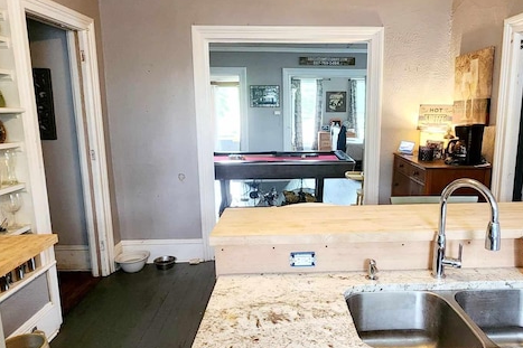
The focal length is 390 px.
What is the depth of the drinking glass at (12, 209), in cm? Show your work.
Opposite edges: (11, 193), (11, 229)
Real size ~ 22.5 cm
Size in pixels = 229 - 193 = 36 px
Depth = focal length * real size / size in pixels = 390 * 22.5 / 36 = 243.8 cm
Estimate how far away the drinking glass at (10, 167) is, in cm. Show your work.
Opposite edges: (8, 150), (10, 185)
Real size ~ 21.4 cm
Size in pixels = sqrt((10 - 8)**2 + (185 - 150)**2) = 35 px
Depth = focal length * real size / size in pixels = 390 * 21.4 / 35 = 238.5 cm
